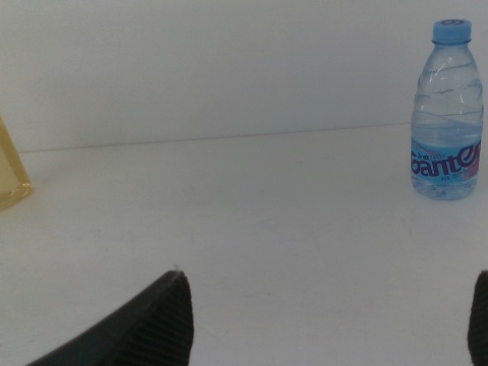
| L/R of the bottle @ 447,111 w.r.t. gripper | right |
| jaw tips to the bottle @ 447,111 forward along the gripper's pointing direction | 303 mm |
